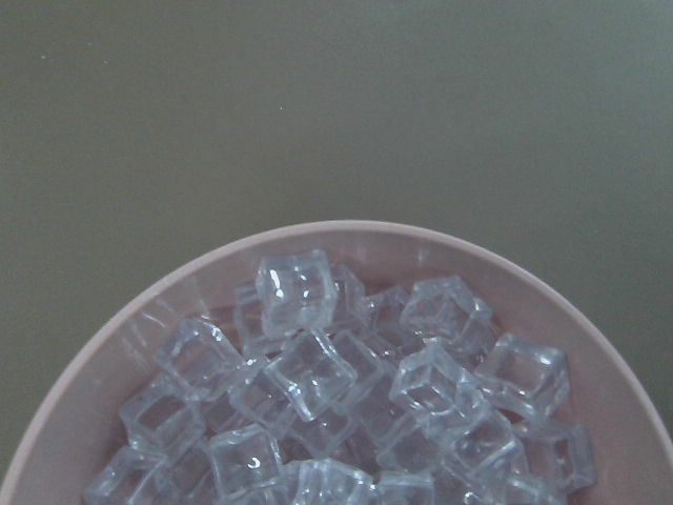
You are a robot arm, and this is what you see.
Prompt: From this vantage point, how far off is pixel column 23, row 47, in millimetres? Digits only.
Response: 266

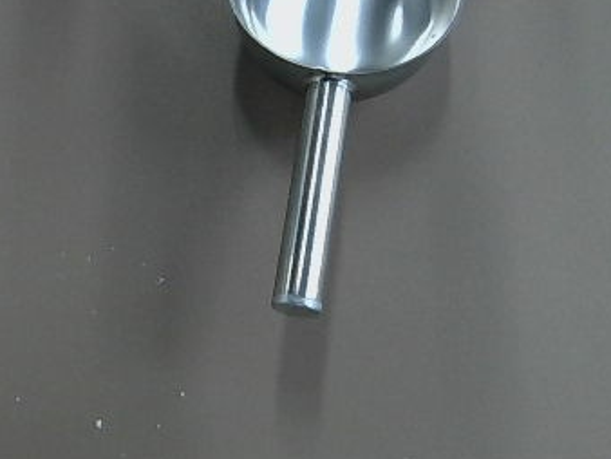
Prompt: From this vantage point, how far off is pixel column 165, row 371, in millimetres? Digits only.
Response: 350

